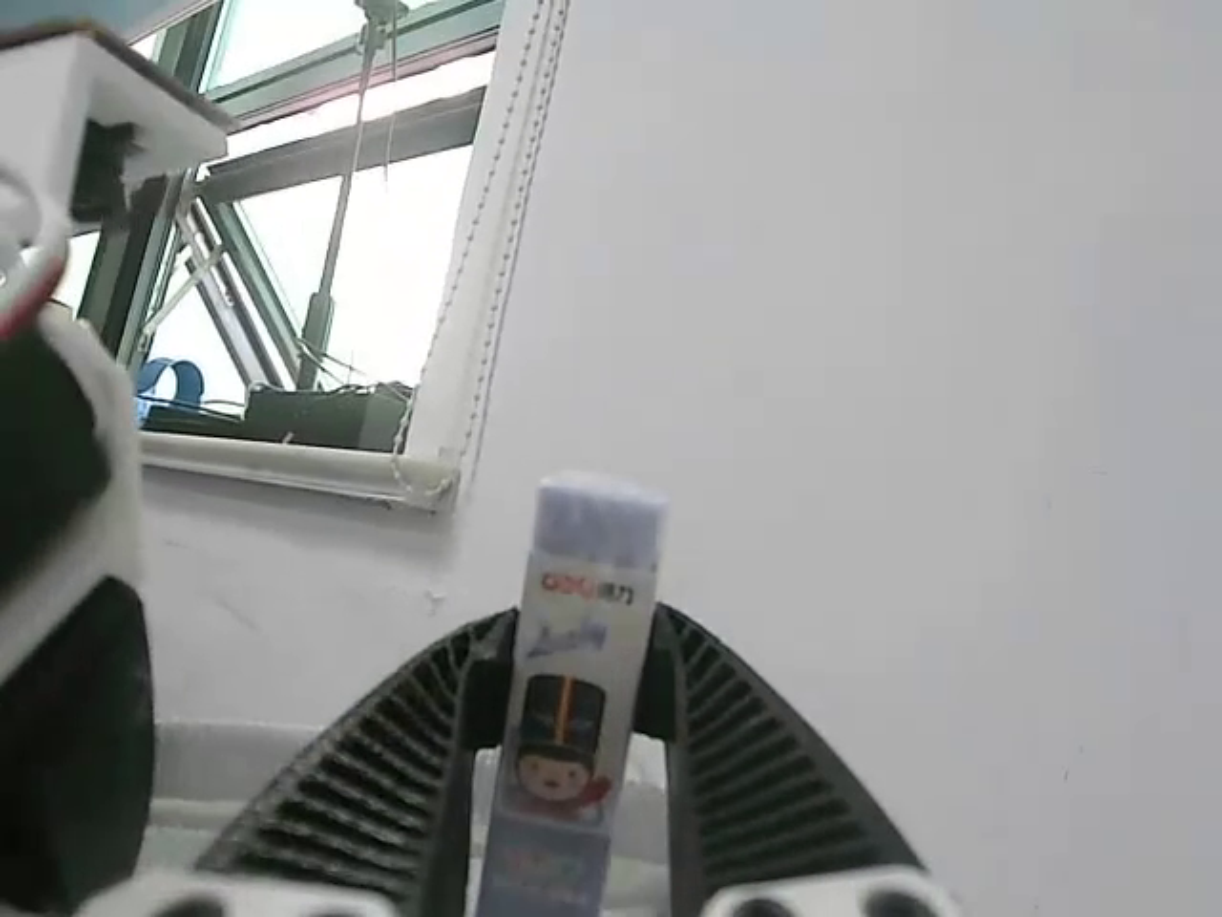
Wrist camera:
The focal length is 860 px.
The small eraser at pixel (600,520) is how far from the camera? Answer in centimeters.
11.9 centimeters
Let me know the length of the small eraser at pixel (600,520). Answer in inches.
0.7 inches
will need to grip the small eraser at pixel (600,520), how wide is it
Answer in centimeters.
1.2 centimeters
